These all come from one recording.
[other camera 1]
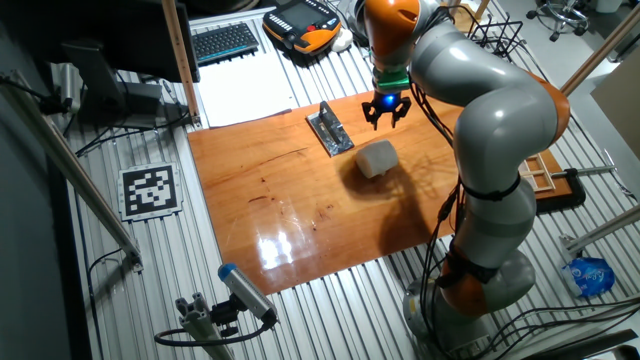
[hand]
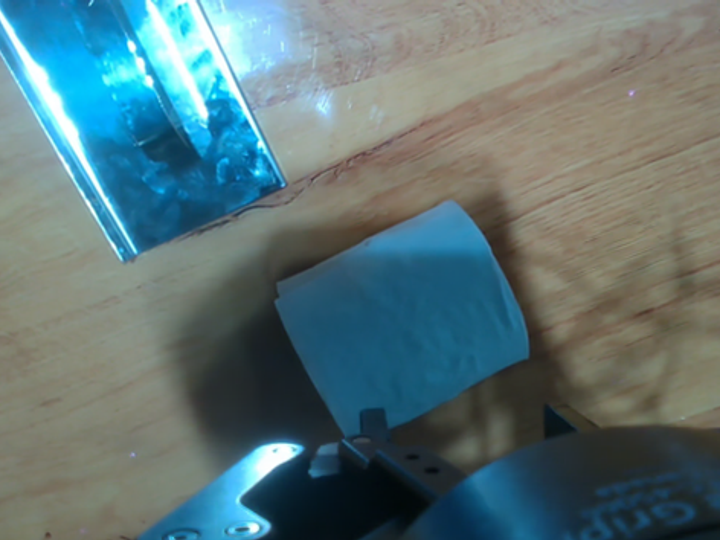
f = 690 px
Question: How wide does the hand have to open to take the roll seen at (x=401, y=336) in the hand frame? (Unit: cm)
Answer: 10.7 cm

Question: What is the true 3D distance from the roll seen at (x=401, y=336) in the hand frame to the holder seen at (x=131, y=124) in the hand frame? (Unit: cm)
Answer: 18.6 cm

